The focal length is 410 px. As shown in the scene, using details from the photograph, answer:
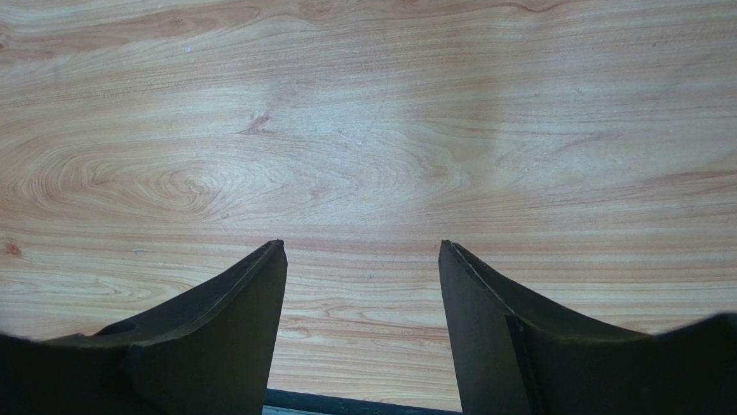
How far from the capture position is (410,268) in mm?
254

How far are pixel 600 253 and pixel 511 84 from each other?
10.4 cm

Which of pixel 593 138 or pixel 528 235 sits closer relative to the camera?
pixel 593 138

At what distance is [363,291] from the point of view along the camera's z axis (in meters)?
0.268

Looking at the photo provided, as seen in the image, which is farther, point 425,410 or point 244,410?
point 425,410

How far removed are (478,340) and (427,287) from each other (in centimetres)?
16.1

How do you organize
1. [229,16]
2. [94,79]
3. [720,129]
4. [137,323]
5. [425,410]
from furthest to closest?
1. [425,410]
2. [94,79]
3. [229,16]
4. [720,129]
5. [137,323]

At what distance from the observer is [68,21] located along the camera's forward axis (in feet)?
0.824

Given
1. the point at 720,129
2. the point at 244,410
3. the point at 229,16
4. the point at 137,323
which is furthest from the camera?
the point at 229,16

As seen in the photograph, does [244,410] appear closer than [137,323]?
No

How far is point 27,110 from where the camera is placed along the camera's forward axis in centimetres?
28.4

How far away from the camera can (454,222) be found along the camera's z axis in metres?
0.236

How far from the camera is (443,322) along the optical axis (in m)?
0.262

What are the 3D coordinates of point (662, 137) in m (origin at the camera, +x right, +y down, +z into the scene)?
(0.141, -0.034, 0.196)

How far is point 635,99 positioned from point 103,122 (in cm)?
31.6

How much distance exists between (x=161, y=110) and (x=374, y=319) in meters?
0.193

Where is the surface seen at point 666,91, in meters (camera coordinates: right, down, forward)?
(0.138, -0.054, 0.189)

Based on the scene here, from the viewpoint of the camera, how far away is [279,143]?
0.245 m

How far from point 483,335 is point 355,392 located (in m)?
0.236

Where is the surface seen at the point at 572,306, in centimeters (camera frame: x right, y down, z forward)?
(11.7, 5.7, 23.7)

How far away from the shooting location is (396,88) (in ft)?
0.715

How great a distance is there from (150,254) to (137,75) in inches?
5.08

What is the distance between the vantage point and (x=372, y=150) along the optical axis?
0.233 metres
